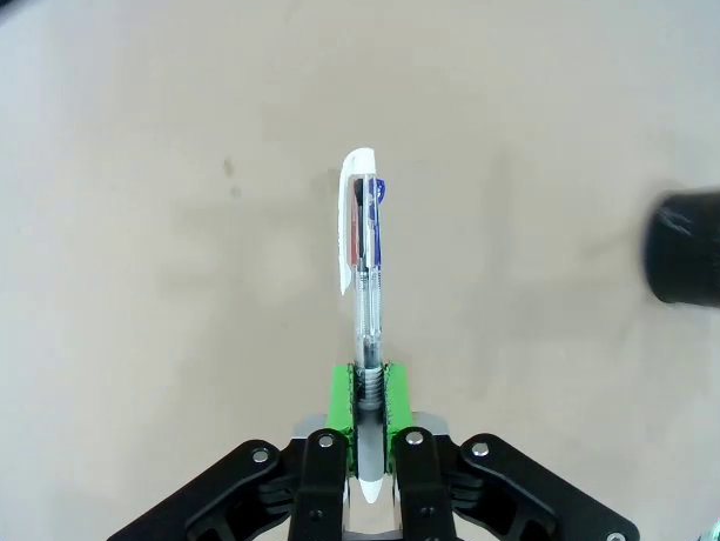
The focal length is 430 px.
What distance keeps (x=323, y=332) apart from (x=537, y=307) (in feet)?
0.423

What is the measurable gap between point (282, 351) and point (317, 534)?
0.533 ft

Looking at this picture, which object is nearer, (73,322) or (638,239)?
(73,322)

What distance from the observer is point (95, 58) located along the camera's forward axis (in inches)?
8.34

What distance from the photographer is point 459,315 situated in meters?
0.239

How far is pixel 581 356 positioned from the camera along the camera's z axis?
0.247m

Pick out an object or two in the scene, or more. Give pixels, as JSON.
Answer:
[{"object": "pen", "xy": [362, 274]}]

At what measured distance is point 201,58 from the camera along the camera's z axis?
0.218 meters

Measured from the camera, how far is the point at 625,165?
0.242 meters

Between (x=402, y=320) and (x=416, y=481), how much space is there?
0.147 m

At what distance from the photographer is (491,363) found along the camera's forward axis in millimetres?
243

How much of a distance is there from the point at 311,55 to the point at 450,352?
0.189m

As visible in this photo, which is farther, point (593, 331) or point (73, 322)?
point (593, 331)

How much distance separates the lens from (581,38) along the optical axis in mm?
234

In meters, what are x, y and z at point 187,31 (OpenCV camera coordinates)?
(-0.104, -0.146, 0.216)

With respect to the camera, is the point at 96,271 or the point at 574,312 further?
the point at 574,312

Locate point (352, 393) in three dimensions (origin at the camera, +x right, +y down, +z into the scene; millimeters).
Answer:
(-2, 40, 135)

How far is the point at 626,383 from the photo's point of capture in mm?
251
